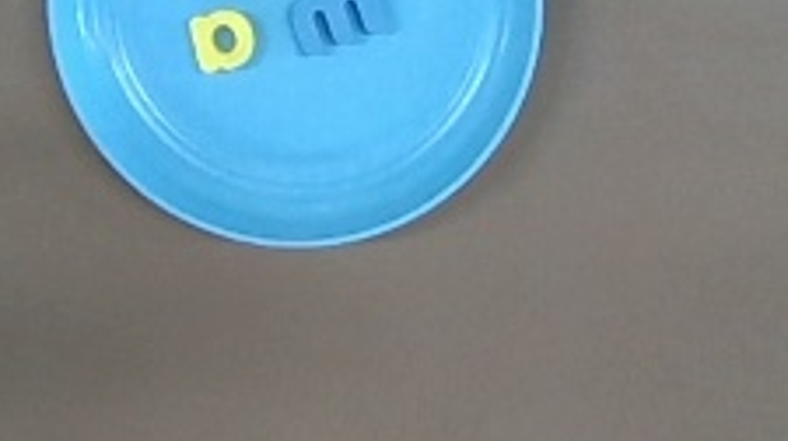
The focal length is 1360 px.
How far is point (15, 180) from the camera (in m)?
0.580
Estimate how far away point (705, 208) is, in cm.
57.4
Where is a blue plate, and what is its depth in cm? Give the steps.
Pixel: (295, 68)
Endpoints: (50, 1), (541, 1)
Apparent size = 541 - 50 = 491 px
True size ≈ 19.8 cm
Distance = focal length · true size / apparent size = 1360 · 19.8 / 491 = 54.8 cm
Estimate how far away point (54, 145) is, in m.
0.577
